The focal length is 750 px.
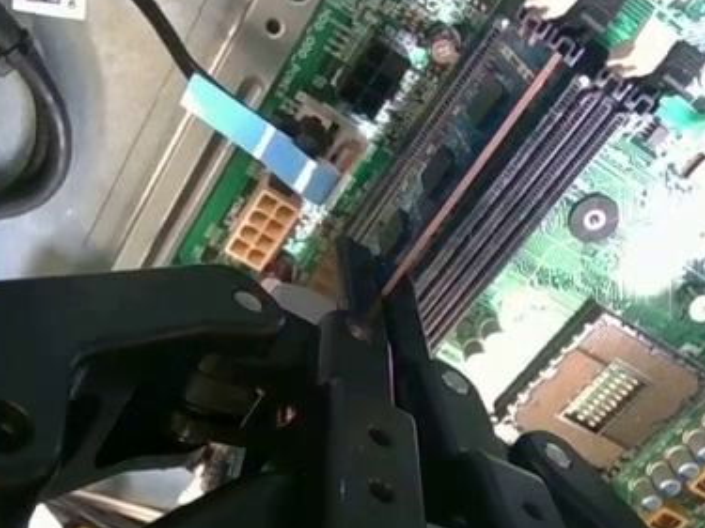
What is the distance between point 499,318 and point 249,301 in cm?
9.3

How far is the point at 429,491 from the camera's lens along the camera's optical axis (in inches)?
4.03

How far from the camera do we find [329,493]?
0.256 ft

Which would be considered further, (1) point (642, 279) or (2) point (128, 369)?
(1) point (642, 279)

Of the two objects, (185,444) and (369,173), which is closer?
(185,444)

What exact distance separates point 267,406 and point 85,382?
0.03 meters

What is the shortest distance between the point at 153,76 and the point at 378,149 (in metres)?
0.06

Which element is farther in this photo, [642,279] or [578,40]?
[642,279]

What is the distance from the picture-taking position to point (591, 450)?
0.21 m

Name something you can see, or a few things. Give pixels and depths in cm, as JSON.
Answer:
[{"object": "ram", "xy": [459, 179], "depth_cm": 16.7}]

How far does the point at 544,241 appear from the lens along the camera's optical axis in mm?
180

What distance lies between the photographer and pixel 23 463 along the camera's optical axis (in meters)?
0.07

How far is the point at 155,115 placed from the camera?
0.18 meters

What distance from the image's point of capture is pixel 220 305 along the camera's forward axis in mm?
108

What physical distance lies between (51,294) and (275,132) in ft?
0.23

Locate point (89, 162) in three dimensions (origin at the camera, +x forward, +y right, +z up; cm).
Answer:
(18.5, -6.5, 2.5)

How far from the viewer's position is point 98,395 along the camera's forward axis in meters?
0.09

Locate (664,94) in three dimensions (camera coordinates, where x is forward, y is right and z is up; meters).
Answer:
(0.146, 0.060, 0.032)
